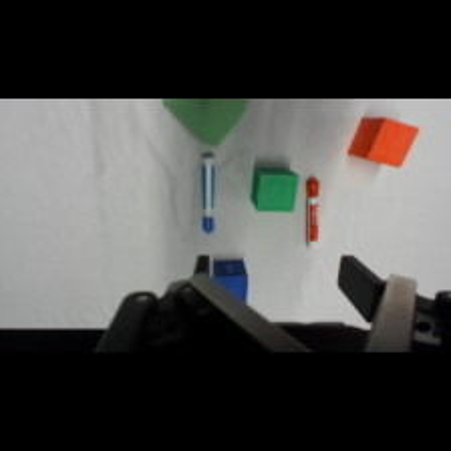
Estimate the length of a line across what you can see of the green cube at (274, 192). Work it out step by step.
Actual size: about 5.8 cm
Endpoints: (273, 209), (276, 169)
Size in the image = sqrt((276 - 273)^2 + (209 - 169)^2) = 40 px
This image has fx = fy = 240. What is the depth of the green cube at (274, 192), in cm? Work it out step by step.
Depth = focal length * actual size / size in the image = 240 * 5.8 / 40 = 34.8 cm
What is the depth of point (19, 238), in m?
0.39
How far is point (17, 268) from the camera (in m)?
0.41
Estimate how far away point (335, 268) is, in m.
0.46
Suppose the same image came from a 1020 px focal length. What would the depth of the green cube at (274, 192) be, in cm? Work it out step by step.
Depth = focal length * actual size / size in the image = 1020 * 5.8 / 40 = 147.9 cm
